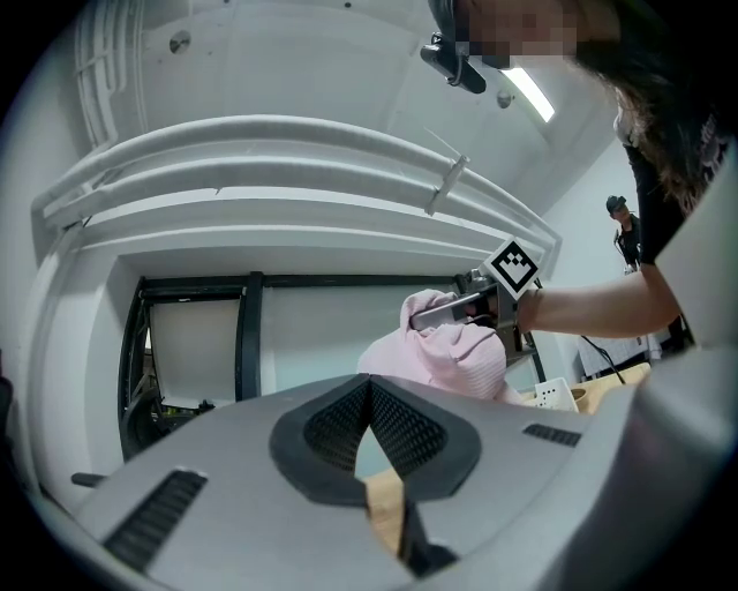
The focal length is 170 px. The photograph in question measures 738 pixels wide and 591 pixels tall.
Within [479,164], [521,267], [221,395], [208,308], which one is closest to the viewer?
[521,267]

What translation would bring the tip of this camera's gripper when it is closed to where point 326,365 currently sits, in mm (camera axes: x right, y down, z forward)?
(-256, 385, 869)

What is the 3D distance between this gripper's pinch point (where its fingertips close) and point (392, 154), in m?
0.926

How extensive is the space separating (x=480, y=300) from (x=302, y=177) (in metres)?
0.893

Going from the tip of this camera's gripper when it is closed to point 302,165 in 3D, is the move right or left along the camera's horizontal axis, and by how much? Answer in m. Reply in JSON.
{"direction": "left", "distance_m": 0.315}

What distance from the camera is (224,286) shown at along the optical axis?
894 millimetres

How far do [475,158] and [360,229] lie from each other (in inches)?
86.05

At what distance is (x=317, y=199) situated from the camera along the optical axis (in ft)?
2.940

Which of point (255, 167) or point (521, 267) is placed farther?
point (255, 167)

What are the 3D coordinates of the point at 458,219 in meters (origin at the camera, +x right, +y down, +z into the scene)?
(0.758, -0.610, 1.316)

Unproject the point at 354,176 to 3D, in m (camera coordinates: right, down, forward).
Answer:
(-0.070, -0.585, 0.782)

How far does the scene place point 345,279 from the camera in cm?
121.7

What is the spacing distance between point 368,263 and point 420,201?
0.521 metres

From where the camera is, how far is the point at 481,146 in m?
1.650

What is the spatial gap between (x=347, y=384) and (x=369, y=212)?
1095mm

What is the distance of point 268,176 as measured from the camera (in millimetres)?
664

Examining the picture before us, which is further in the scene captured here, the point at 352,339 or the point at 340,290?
the point at 340,290

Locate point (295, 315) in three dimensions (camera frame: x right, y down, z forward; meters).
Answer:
(-0.462, 0.151, 1.054)

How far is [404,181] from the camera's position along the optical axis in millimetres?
868

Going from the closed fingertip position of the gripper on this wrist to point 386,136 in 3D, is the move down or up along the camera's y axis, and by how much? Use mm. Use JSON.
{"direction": "up", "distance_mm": 766}

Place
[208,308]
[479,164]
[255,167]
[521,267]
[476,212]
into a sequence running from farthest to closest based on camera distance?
[479,164], [476,212], [208,308], [255,167], [521,267]

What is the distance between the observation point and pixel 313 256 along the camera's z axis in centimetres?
97.6

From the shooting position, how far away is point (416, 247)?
115.4 centimetres

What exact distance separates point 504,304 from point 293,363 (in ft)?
3.389

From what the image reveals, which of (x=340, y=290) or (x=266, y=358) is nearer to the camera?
(x=266, y=358)

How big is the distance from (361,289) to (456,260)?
796mm

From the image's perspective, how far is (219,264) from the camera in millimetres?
838
